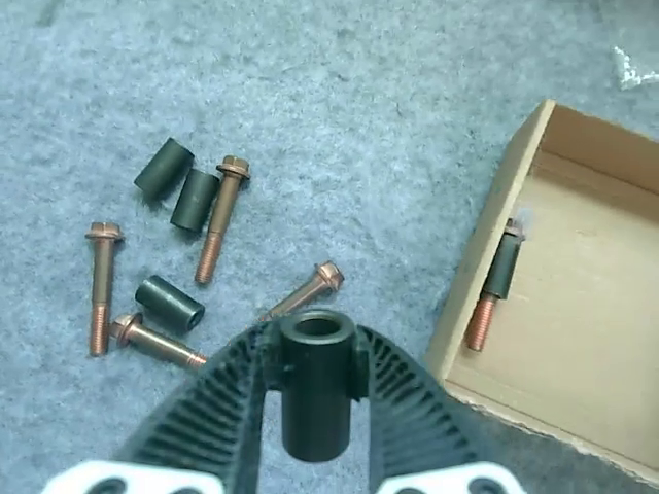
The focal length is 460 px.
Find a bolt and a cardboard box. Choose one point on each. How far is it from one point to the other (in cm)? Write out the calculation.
Bolt: at (104, 234), depth: about 25.8 cm
Cardboard box: at (566, 369), depth: about 25.6 cm
Difference in the image plane: about 26.6 cm
Depth difference = 25.8 - 25.6 = 0.2 cm
Straight-line distance = sqrt(difference in the image plane^2 + depth difference^2) = sqrt(26.6^2 + 0.2^2) = 26.6 cm
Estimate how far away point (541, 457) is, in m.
0.249
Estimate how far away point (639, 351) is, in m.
0.257
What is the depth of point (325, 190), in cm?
27.7
